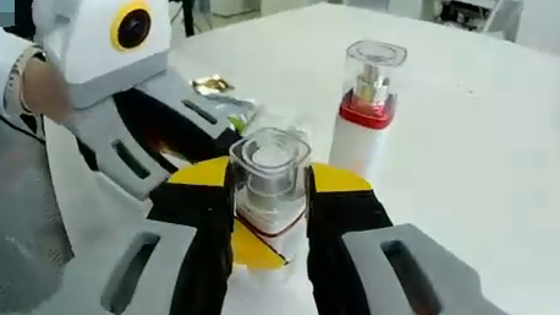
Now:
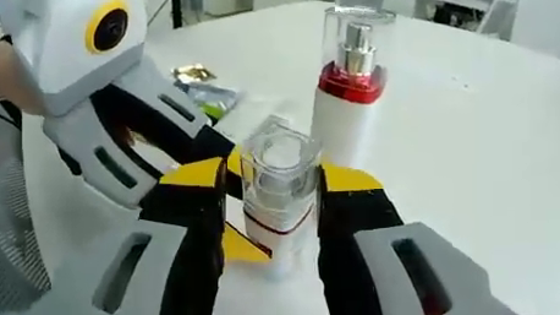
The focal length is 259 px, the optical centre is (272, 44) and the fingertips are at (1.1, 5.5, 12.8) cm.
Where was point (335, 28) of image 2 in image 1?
[354, 65]
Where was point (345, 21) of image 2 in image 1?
[363, 62]
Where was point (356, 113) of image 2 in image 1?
[371, 137]
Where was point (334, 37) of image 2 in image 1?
[353, 70]
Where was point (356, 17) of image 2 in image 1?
[373, 60]
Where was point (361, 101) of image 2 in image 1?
[375, 127]
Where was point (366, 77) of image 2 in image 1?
[380, 106]
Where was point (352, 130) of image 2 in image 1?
[367, 152]
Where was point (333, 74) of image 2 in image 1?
[351, 103]
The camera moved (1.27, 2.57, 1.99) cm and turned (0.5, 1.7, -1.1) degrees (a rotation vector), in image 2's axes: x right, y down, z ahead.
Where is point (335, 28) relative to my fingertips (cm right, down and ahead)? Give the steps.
Match in image 1: (354, 65)
Lens distortion: small
Without the rotation = (354, 65) rotated by (-0.5, -1.7, 1.1) degrees = (345, 69)
Disparity in y = 69 − 28 = 41 px
Pixels from centre = 69 − 44 = 25 px
Depth = (focal length × move down − pixels from centre × move ahead) ÷ disparity = (259 × 2.57 − 25 × 1.99) ÷ 41 = (665.63 − 49.75) ÷ 41 = 615.88 ÷ 41 = 15.0 cm
Right of the camera = (x − centre x) × depth ÷ focal length = (335 − 272) × 15.0 ÷ 259 = 3.6 cm
Down from the camera = (y − centre y) × depth ÷ focal length = (28 − 44) × 15.0 ÷ 259 = -0.9 cm
Offset = (right, down, depth) − fingertips = (3.6, -0.9, 15.0) − (1.1, 5.5, 12.8) = (2.5, -6.4, 2.2) cm
Between the fingers? no
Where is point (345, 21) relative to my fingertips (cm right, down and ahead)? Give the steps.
Match in image 1: (363, 62)
Lens distortion: small
Without the rotation = (363, 62) rotated by (-0.5, -1.7, 1.1) degrees = (354, 66)
Disparity in y = 66 − 21 = 45 px
Pixels from centre = 66 − 44 = 22 px
Depth = (focal length × move down − pixels from centre × move ahead) ÷ disparity = (259 × 2.57 − 22 × 1.99) ÷ 45 = (665.63 − 43.78) ÷ 45 = 621.85 ÷ 45 = 13.8 cm
Right of the camera = (x − centre x) × depth ÷ focal length = (345 − 272) × 13.8 ÷ 259 = 3.9 cm
Down from the camera = (y − centre y) × depth ÷ focal length = (21 − 44) × 13.8 ÷ 259 = -1.2 cm
Offset = (right, down, depth) − fingertips = (3.9, -1.2, 13.8) − (1.1, 5.5, 12.8) = (2.8, -6.7, 1.0) cm
Between the fingers? no
